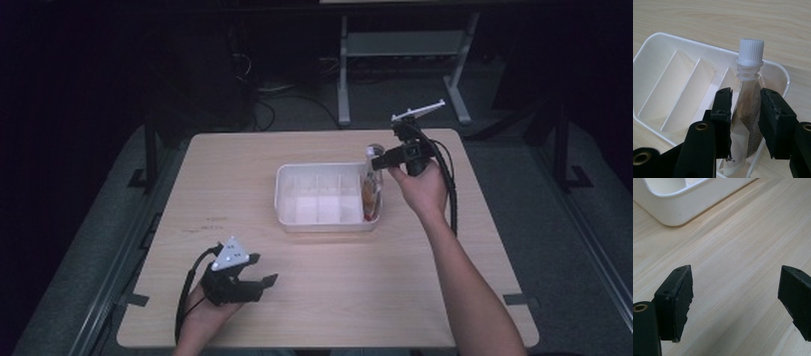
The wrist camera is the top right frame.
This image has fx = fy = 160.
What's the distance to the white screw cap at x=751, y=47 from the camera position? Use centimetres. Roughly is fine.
9
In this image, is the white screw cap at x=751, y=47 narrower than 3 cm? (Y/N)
Y
